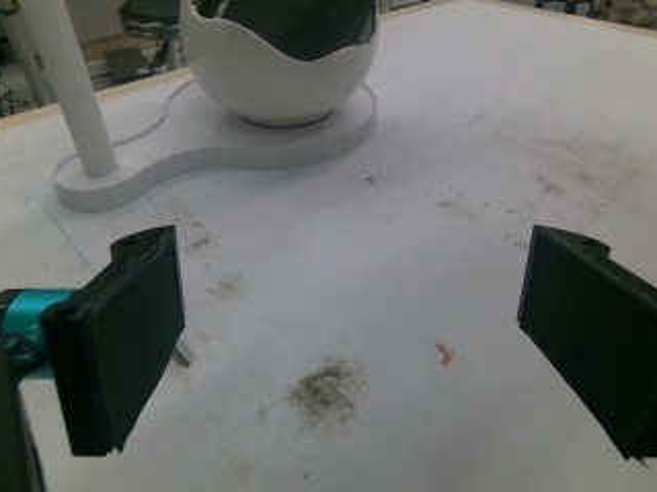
Check whether the white stand located at [216, 154] lies at a greater depth than the surface at [278, 406].
A) Yes B) No
Answer: A
What's the z-distance of the surface at [317, 431] from the camera?
A) 115mm B) 167mm
Answer: B
Is the surface at [588, 158] farther from the camera than the surface at [391, 199]?
A) Yes B) No
Answer: A
The surface at [397, 27] — depth?
A) 340mm B) 584mm
Answer: B
Check: the surface at [378, 261] nearer than 500mm to camera?
A) Yes B) No
Answer: A
Say the depth of the surface at [134, 85].
A) 422mm B) 257mm
Answer: A
Could you work out the distance between the surface at [391, 199] and the white stand located at [216, 154]?
A) 1083mm B) 123mm C) 524mm D) 254mm
Answer: B
